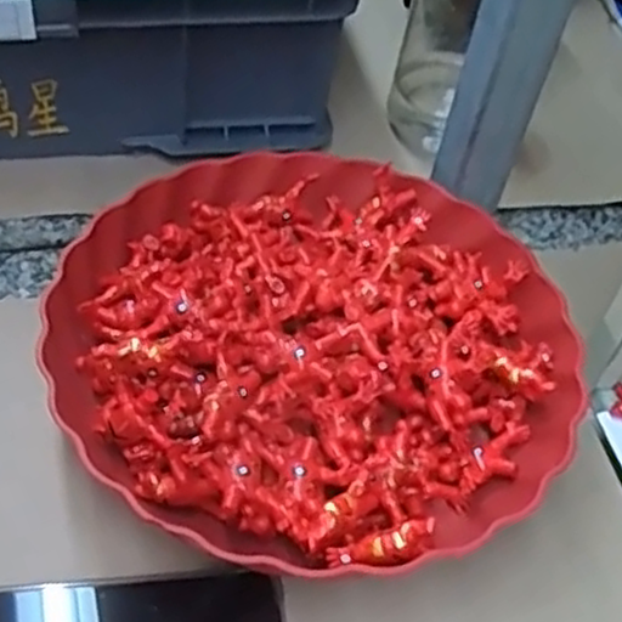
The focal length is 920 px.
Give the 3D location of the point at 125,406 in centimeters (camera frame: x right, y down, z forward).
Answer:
(-8.1, 4.2, 39.3)

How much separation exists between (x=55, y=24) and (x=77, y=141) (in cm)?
9.7

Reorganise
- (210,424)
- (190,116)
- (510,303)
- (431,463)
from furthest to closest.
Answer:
(190,116)
(510,303)
(431,463)
(210,424)

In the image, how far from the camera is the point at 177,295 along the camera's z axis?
403mm

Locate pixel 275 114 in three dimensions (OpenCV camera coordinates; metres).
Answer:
(-0.022, -0.118, 0.557)

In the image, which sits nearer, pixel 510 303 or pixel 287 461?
pixel 287 461

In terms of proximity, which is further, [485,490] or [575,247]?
[575,247]

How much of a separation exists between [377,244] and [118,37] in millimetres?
176

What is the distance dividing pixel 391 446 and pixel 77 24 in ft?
0.88

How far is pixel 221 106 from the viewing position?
543 mm

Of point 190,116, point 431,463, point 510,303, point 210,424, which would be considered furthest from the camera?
point 190,116

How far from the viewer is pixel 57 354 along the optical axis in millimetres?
416

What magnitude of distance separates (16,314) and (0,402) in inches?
1.90

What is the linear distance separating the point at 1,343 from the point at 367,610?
0.764 ft

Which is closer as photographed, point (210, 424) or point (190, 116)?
point (210, 424)

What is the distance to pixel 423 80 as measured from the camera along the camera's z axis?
0.61 metres

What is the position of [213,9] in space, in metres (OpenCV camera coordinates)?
(-0.052, -0.158, 0.483)

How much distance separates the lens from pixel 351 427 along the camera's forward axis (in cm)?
40.2

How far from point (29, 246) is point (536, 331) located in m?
0.28

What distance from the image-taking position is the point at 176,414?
40.4 cm

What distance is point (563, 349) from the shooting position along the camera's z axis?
44.5 cm

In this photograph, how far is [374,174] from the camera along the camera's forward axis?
1.656 ft

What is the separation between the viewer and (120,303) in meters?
0.45
